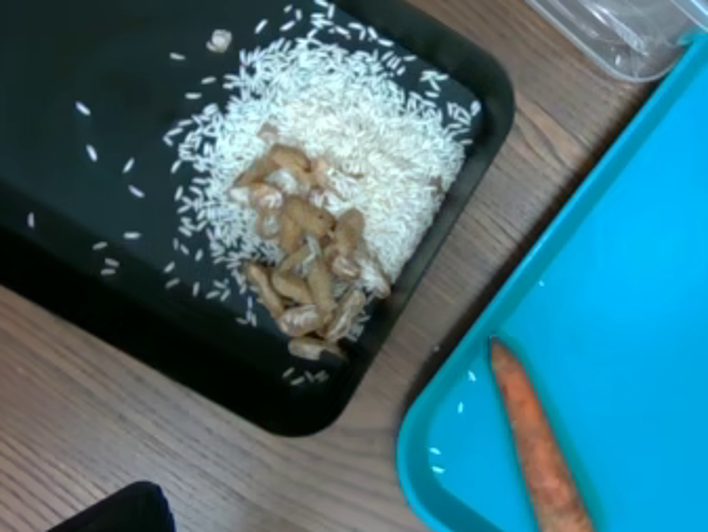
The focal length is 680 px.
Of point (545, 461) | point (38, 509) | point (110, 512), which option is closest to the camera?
point (110, 512)

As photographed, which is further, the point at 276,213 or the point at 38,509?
the point at 38,509

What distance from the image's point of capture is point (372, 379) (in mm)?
338

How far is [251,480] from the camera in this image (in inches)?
13.78

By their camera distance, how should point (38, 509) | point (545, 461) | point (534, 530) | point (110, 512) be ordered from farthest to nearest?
point (38, 509), point (534, 530), point (545, 461), point (110, 512)

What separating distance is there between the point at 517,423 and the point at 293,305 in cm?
12.0

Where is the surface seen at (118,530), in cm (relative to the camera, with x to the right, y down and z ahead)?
(-2.7, 3.1, 8.5)

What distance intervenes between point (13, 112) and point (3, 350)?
11.3 centimetres

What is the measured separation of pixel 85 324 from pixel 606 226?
0.805ft

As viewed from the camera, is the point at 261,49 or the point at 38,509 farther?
the point at 38,509

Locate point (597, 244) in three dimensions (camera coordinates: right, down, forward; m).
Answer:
(0.118, -0.010, 0.318)

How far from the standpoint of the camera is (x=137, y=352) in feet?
1.06

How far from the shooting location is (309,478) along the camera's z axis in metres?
0.35

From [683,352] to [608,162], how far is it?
104 mm

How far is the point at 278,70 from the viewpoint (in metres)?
0.32

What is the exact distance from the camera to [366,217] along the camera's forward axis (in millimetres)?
312

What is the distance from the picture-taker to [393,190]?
1.027ft

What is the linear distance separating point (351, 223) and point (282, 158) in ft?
0.14

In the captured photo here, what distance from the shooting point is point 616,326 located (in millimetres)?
321

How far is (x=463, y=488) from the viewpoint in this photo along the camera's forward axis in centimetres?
33.8

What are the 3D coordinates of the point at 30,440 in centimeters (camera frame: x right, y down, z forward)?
(-15.6, 8.6, 35.9)

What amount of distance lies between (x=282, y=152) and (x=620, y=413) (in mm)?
206
